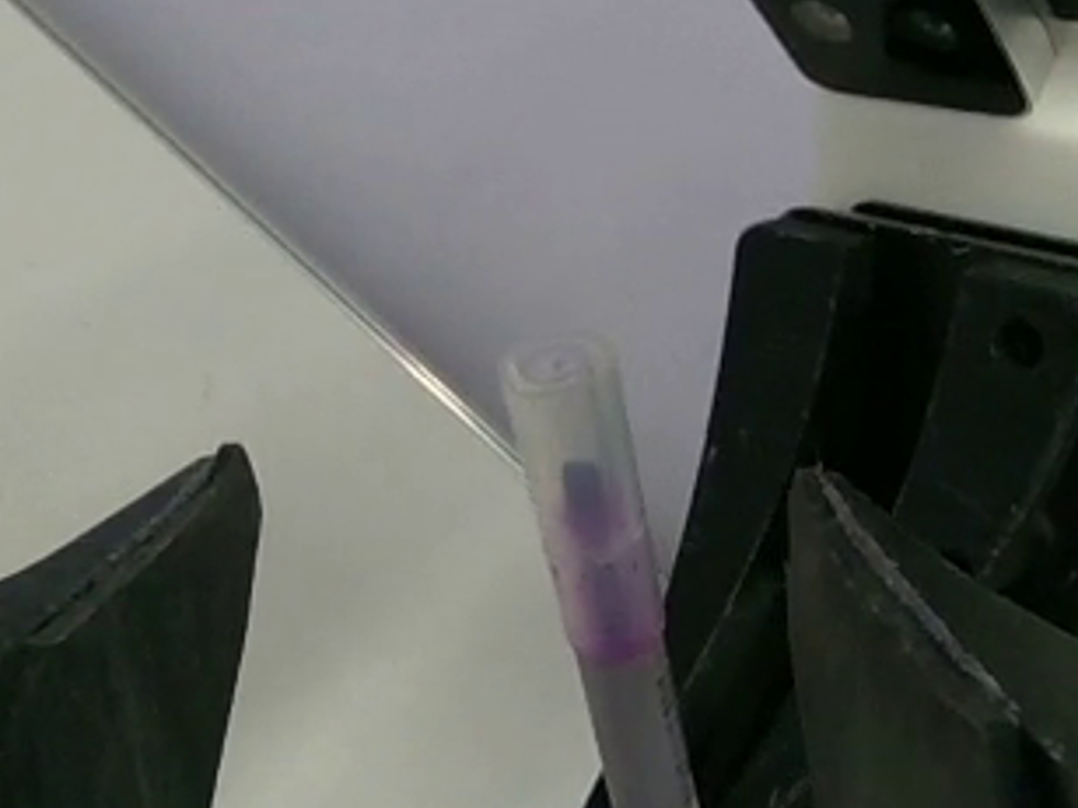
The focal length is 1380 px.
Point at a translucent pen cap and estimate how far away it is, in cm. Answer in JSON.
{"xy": [561, 400], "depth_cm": 14.5}
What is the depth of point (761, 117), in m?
0.72
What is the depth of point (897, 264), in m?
0.21
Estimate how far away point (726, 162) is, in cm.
73.3
